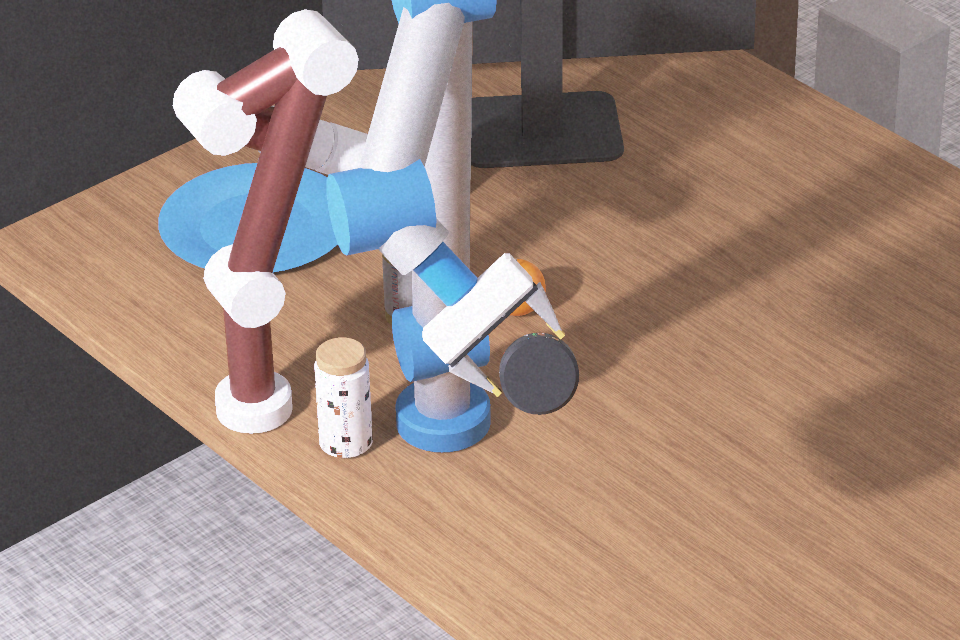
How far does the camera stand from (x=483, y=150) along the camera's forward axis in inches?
163.18

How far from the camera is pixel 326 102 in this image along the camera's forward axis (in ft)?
14.00

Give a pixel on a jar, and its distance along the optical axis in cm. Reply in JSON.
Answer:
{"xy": [343, 398], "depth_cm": 356.8}

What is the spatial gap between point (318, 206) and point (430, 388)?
0.52m

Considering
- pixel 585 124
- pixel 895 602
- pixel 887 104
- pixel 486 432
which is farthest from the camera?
pixel 887 104

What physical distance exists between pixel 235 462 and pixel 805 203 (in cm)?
89.6

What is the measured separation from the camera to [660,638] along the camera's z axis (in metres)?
3.37

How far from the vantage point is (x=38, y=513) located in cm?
451.0

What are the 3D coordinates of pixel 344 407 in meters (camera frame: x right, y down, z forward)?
(-0.162, 0.104, 3.577)

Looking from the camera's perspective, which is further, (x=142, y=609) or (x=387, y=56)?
(x=142, y=609)

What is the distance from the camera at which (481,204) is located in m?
4.06

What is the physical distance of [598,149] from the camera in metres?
4.14

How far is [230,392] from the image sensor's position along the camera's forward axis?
3.68m

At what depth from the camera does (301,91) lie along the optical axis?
3450 millimetres

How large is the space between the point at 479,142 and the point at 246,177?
328 millimetres

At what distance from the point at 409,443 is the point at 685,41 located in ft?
2.63

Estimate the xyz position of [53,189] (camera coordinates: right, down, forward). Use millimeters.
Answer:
(-602, -184, 4232)
